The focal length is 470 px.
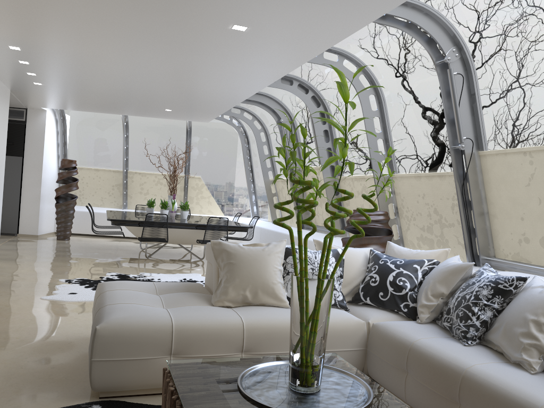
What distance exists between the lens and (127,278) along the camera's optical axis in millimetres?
6614

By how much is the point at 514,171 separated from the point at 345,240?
1.93 meters

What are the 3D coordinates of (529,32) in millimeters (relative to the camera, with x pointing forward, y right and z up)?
(4023, 2198, 1463)

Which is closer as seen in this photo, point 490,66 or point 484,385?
point 484,385

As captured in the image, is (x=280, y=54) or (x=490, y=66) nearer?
(x=490, y=66)

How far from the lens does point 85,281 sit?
20.4 ft

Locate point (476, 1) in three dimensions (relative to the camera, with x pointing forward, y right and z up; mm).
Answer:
(4175, 1810, 1792)

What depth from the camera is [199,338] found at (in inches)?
116

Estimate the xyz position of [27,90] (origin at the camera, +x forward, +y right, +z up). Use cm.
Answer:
(852, -443, 205)

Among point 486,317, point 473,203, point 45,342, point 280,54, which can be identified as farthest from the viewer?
point 280,54

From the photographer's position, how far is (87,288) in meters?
5.80

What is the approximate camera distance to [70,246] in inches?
381

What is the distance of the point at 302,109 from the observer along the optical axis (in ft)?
27.9

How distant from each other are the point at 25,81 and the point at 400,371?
7.44m

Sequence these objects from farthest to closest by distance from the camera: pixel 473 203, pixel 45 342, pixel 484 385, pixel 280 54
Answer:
pixel 280 54, pixel 473 203, pixel 45 342, pixel 484 385

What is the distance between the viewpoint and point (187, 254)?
9819 millimetres

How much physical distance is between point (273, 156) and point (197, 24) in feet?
9.08

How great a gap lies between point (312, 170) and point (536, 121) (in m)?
2.92

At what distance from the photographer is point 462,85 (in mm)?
4663

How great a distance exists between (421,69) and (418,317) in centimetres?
309

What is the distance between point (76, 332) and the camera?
4.06 metres

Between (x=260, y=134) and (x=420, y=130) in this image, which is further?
(x=260, y=134)

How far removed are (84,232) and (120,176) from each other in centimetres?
166
